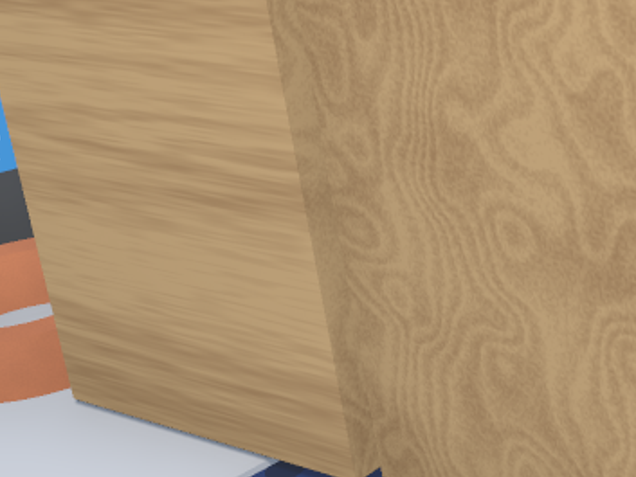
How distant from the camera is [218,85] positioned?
23.79 inches

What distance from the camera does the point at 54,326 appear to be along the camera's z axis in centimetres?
73.6

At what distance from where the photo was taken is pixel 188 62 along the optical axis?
61.0 cm

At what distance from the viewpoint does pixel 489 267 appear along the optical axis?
55.9 centimetres

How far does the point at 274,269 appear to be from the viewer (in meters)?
0.619

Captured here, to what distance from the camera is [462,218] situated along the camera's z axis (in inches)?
22.05

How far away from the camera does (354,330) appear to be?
2.040 feet
